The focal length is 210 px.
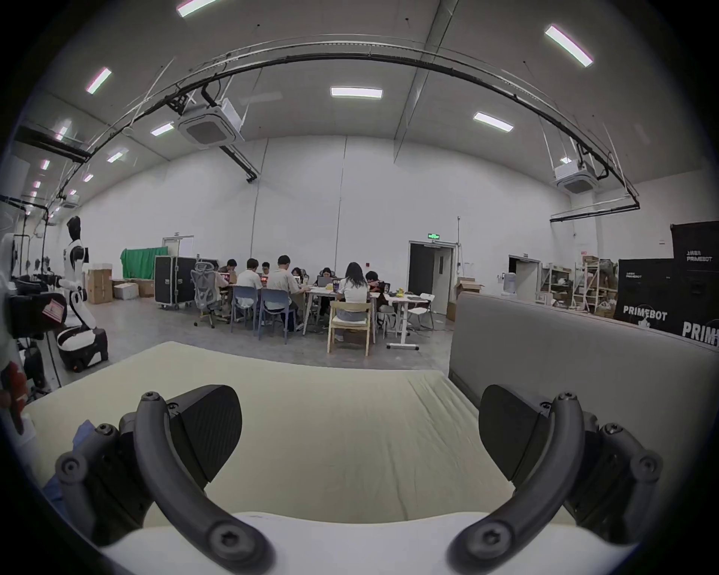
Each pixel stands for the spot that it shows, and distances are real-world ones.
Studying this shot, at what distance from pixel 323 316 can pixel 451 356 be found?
3.86 metres

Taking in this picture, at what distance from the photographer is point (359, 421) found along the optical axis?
736mm

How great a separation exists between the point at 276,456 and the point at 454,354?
3.422ft

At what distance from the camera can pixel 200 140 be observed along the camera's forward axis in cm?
247.0

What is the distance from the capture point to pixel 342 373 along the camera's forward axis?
1.17 meters

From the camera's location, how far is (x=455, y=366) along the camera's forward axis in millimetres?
1097

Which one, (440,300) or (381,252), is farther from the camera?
(440,300)

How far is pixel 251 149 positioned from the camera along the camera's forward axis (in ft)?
18.32

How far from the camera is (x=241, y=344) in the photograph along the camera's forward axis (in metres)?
2.68

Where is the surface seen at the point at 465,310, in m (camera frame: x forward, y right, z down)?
(1.067, 0.577, 0.124)

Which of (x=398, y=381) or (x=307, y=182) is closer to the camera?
(x=398, y=381)

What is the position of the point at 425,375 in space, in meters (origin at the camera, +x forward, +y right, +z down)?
(1.161, 0.394, 0.520)

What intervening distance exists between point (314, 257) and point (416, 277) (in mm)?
3257

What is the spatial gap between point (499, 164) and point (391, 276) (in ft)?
19.83

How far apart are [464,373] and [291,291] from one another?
265.4 cm

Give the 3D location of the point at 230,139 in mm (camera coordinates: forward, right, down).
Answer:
(2672, -2246, -2585)

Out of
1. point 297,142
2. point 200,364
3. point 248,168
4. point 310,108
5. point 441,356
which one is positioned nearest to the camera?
point 200,364

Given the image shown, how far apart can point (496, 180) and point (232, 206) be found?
29.617ft

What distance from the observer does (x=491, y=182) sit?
5.97 meters

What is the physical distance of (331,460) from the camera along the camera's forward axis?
0.52 meters

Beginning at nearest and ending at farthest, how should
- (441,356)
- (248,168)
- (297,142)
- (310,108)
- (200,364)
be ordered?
1. (200,364)
2. (441,356)
3. (310,108)
4. (248,168)
5. (297,142)

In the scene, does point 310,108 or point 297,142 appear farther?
point 297,142

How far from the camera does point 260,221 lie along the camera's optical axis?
578.3 centimetres
